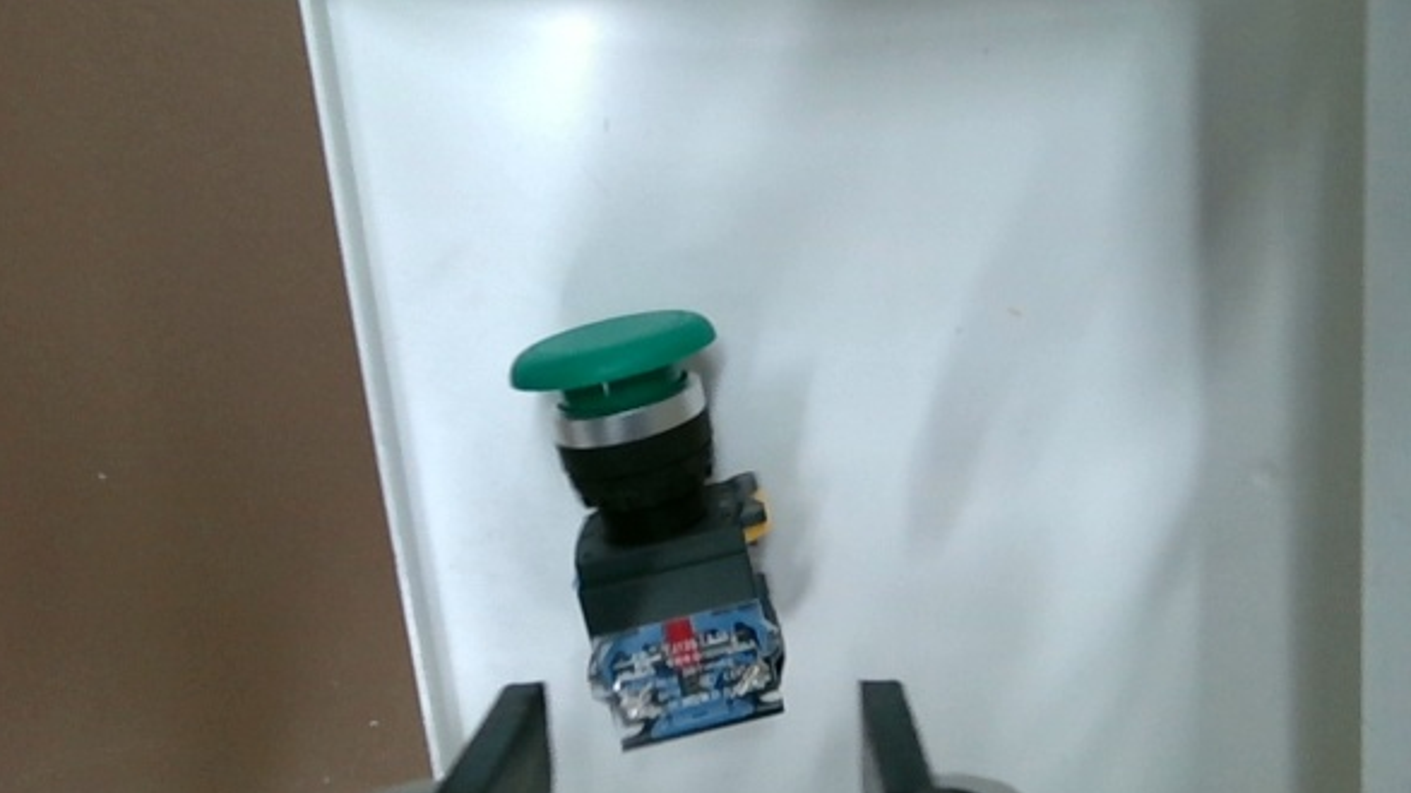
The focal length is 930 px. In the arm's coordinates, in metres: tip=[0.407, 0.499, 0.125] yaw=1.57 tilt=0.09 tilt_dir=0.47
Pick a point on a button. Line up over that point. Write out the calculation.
Button: pixel (645, 515)
Where the gripper would land: (704, 581)
Offset right in the image ~ -0.014 m
Offset up in the image ~ 0.015 m
Image right, in the arm's axes = (cos(yaw), sin(yaw)) = (cos(1.57), sin(1.57)) = (0.001, 1.000)
Image up, in the arm's axes = (-sin(yaw), cos(yaw)) = (-1.000, 0.001)
Move = offset right * image right + offset up * image up = -0.014 * (0.001, 1.000) + 0.015 * (-1.000, 0.001) = (-0.015, -0.014) m
Target = tip + move = (0.407, 0.499) + (-0.015, -0.014) = (0.392, 0.485) m
Distance to move = sqrt((-0.015)**2 + (-0.014)**2) = 0.021 m
Already lined up (within 0.02 m)? 0.021 >= 0.02, so no
